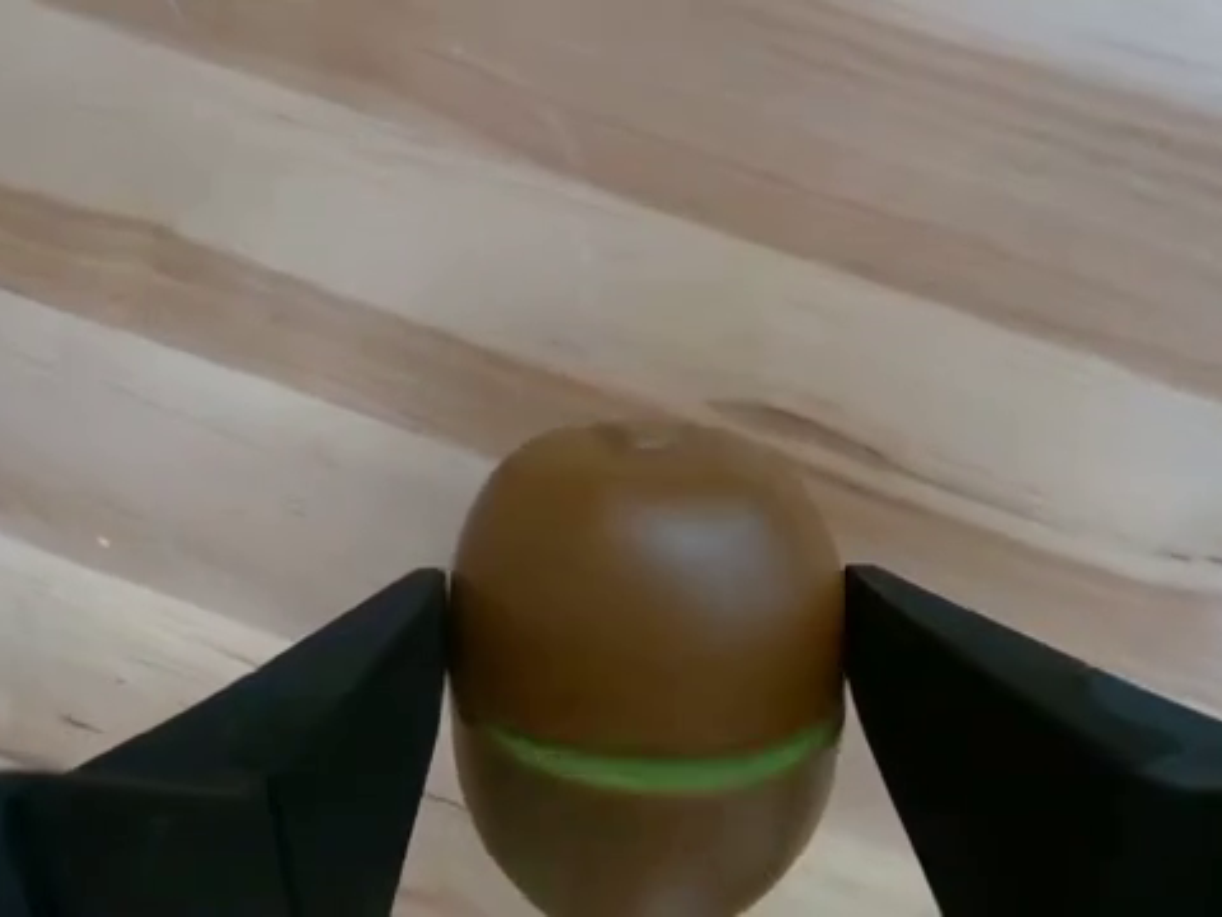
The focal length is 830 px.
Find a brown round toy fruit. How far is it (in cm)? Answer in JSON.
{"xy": [647, 571], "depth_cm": 8.4}
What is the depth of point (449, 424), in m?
0.133
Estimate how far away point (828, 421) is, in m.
0.126
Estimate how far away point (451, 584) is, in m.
0.099
